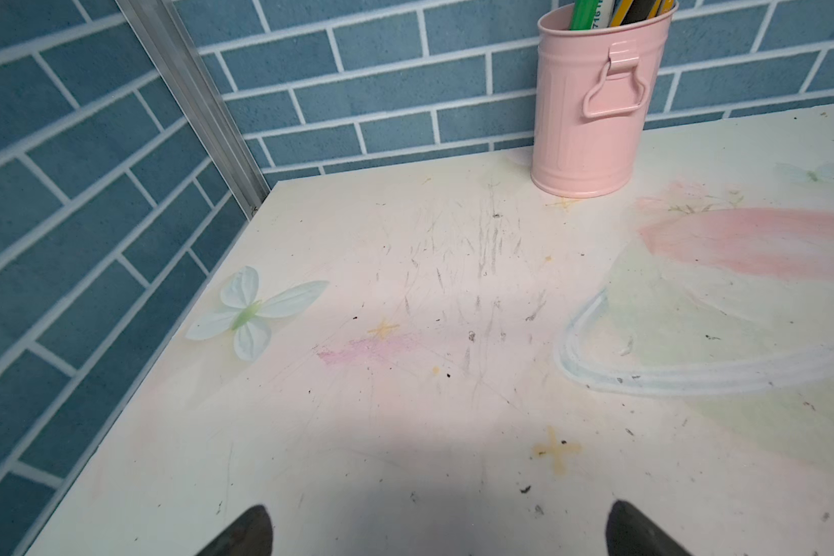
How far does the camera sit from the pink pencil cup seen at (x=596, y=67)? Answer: 24.7 centimeters.
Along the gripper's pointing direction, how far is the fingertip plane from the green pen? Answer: 23.0 centimeters.
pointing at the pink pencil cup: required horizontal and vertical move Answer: Right by 12.0 centimeters, up by 13.0 centimeters.
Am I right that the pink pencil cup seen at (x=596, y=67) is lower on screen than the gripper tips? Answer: No.
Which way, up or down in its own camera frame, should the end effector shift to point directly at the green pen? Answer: Up.
